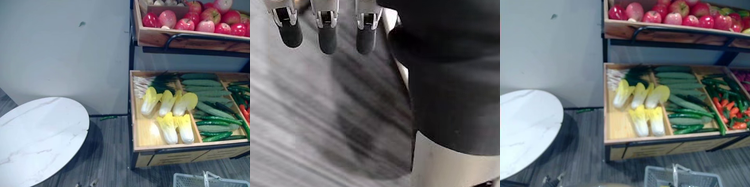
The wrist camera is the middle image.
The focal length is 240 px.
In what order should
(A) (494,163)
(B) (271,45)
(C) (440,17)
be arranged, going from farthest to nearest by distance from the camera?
1. (B) (271,45)
2. (A) (494,163)
3. (C) (440,17)

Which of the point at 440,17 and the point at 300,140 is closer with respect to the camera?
the point at 440,17

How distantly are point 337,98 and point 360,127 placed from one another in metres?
0.115

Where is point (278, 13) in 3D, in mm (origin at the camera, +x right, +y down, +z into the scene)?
(-58, -48, 143)

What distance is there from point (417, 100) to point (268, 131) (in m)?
0.584

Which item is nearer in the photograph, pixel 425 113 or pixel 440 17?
pixel 440 17

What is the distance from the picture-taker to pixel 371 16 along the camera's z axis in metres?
0.158

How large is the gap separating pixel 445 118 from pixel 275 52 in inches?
23.35

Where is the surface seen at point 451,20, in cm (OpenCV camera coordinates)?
(1.8, -1.7, 6.0)

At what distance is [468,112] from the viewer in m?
0.075

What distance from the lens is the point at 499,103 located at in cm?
7.2

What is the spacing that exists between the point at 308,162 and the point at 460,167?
61.8 centimetres

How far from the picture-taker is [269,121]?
0.587 metres

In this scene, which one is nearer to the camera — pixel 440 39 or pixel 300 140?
pixel 440 39

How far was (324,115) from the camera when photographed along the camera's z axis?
2.174 feet

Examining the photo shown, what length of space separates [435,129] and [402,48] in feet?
0.099

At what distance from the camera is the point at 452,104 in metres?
0.075

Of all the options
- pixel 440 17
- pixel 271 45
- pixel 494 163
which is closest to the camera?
pixel 440 17

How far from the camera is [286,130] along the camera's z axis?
0.608 meters

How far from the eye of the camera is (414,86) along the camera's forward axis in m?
0.083

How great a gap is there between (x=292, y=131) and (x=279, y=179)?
0.132 meters

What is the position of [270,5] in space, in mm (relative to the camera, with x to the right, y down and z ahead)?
(-59, -50, 135)

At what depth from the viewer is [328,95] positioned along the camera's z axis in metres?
0.666
